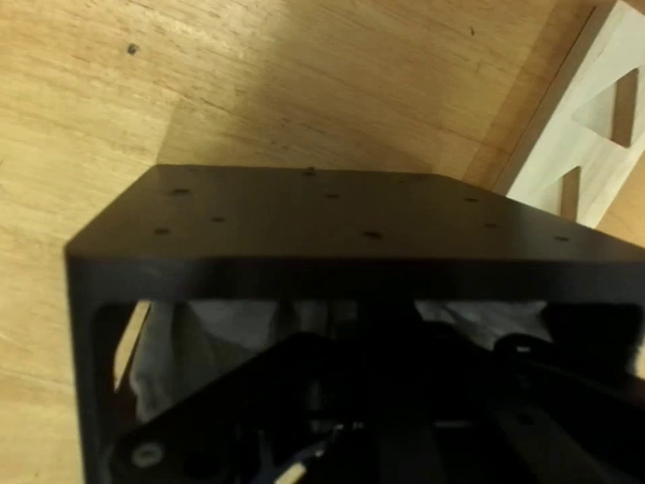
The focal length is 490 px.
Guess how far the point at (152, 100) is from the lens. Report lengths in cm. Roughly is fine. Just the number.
21
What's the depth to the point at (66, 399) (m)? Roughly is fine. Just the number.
0.24
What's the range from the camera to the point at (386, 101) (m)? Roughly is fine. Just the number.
0.23
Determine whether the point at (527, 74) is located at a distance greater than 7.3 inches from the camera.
Yes.
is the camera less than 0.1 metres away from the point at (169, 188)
No.
